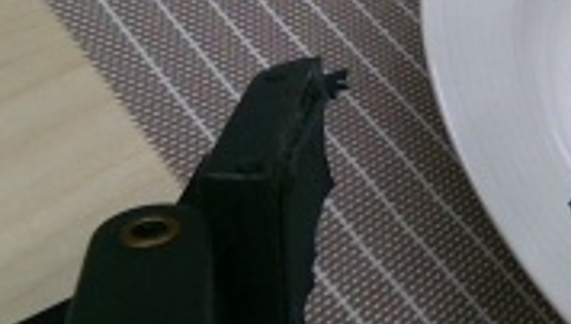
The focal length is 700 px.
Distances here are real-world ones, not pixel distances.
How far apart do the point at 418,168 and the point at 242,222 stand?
0.380 feet

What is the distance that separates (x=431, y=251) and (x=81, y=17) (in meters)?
0.111

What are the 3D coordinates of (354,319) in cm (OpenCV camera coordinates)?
(1.6, 3.6, 16.4)

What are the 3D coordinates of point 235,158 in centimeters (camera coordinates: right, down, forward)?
(-0.5, 0.0, 8.0)

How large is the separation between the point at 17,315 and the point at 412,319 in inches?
3.31

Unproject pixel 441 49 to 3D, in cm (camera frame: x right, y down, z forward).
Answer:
(3.7, -2.7, 16.1)

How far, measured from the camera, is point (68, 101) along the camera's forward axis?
0.591ft

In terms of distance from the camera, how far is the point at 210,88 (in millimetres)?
188

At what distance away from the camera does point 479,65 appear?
16.7 cm

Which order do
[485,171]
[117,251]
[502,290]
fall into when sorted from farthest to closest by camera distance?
1. [502,290]
2. [485,171]
3. [117,251]

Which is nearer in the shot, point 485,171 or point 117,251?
point 117,251

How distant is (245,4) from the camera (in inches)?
8.03

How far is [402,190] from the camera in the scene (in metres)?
0.182

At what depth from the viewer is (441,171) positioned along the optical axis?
0.612 ft

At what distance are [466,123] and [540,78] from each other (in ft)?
0.172

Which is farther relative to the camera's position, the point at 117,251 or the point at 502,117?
the point at 502,117

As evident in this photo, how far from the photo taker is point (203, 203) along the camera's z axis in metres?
0.078

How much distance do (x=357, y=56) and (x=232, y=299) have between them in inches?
5.19

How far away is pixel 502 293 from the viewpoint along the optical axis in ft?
0.565

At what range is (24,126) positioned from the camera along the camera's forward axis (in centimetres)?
17.5

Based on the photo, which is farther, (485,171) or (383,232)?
(383,232)

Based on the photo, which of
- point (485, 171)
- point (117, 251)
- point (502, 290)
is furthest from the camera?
point (502, 290)
